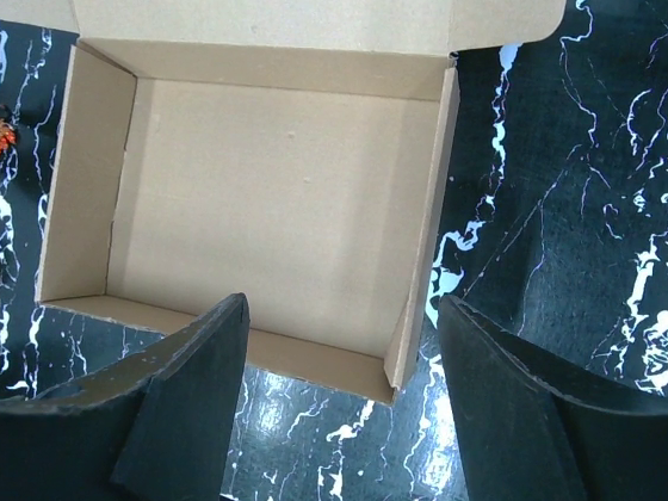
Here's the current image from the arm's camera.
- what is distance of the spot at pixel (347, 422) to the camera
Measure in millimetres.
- 332 mm.
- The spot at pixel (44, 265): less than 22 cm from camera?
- Nope.
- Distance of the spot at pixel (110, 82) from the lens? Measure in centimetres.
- 34.9 cm.
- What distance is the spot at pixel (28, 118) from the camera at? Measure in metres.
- 0.408 m.
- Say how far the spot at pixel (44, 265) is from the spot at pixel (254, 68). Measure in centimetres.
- 19.7 cm.
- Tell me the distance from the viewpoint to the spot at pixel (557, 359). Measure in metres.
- 0.091 m.
